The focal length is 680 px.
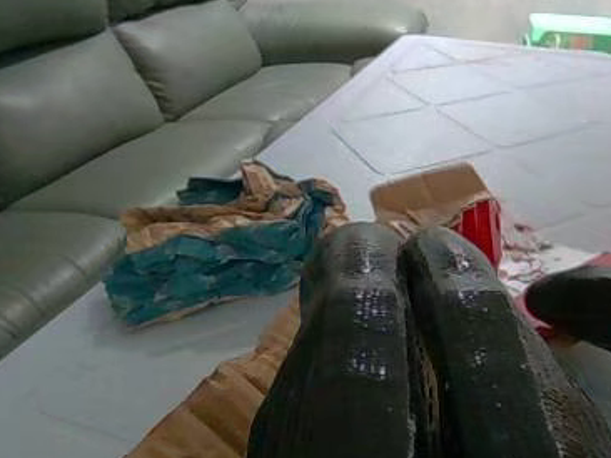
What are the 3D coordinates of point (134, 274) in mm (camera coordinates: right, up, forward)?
(-79, -21, 319)

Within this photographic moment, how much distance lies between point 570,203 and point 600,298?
0.196m

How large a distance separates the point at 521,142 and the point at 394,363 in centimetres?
49.7

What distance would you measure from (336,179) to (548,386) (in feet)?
1.306

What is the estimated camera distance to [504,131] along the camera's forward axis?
55.2 cm

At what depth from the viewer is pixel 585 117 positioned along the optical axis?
23.07 inches

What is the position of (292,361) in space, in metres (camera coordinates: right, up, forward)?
(-0.001, -0.013, 0.069)

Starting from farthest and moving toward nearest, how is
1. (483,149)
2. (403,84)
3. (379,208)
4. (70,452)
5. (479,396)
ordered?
1. (403,84)
2. (483,149)
3. (379,208)
4. (70,452)
5. (479,396)

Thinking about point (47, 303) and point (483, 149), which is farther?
point (47, 303)

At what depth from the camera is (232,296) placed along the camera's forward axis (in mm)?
327

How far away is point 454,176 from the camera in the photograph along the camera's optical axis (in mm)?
394

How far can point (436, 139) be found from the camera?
1.757 ft

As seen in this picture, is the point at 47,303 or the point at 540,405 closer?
the point at 540,405

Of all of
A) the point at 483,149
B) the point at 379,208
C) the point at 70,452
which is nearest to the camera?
the point at 70,452

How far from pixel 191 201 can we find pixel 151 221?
0.034 meters

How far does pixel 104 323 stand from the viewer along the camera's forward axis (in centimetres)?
31.7

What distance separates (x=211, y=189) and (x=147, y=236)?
0.058 m

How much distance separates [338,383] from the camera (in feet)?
0.201

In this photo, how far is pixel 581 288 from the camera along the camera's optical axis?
249 millimetres

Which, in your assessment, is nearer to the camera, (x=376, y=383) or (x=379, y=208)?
(x=376, y=383)

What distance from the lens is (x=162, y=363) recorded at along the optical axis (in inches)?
11.43

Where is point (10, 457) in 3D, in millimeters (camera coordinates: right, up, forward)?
(-104, -81, 250)

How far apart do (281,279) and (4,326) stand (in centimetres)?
62.5
